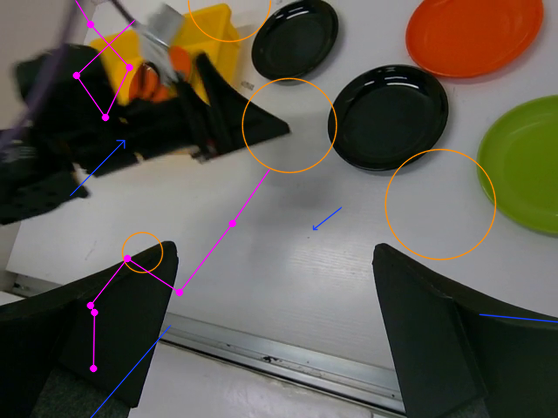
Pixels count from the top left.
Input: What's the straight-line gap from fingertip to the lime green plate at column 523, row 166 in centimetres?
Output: 34
